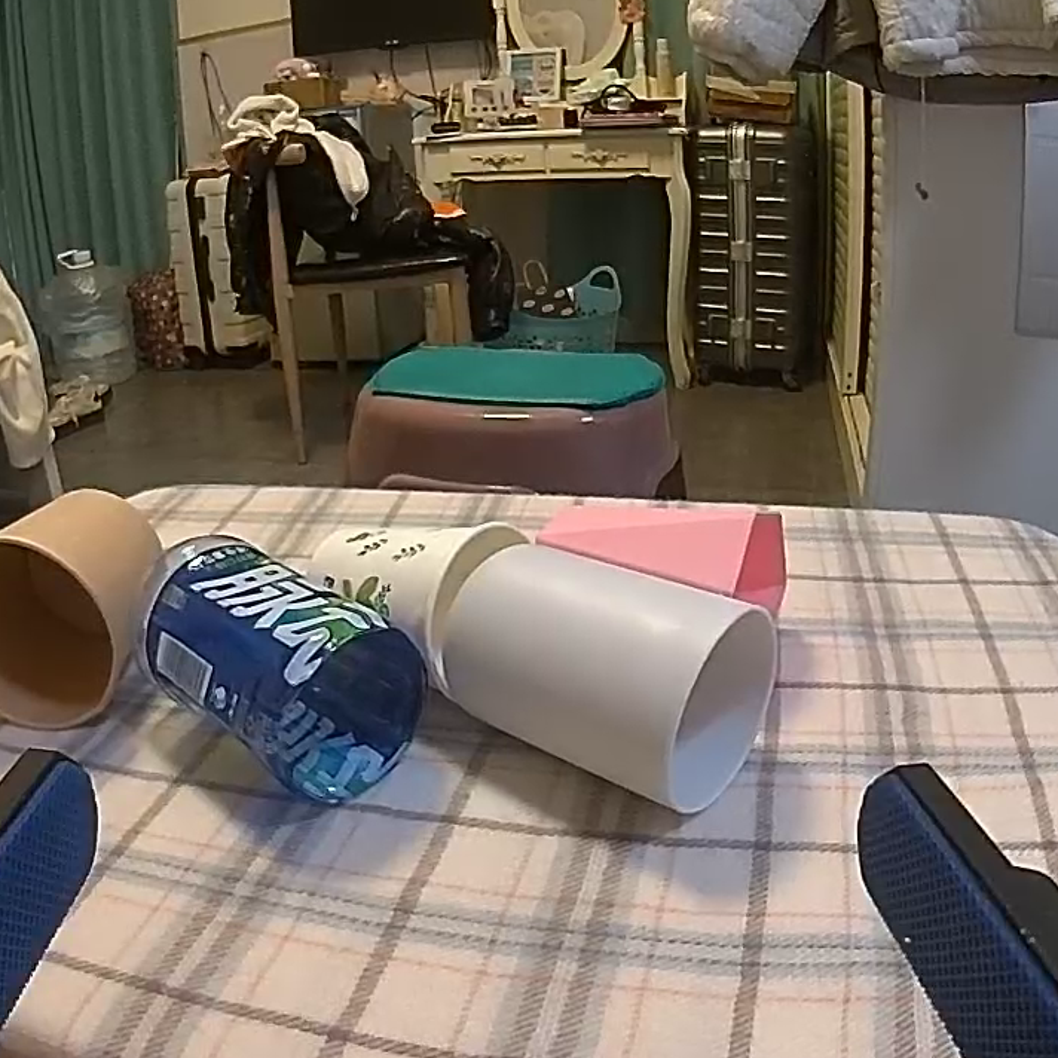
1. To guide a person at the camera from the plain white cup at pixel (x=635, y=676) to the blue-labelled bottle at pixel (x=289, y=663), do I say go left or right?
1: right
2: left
2
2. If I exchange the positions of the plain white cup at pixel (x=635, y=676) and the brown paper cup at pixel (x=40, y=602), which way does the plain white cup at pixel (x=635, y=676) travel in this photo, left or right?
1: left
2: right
1
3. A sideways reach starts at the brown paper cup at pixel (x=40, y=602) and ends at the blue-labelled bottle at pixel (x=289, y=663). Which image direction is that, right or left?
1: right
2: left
1
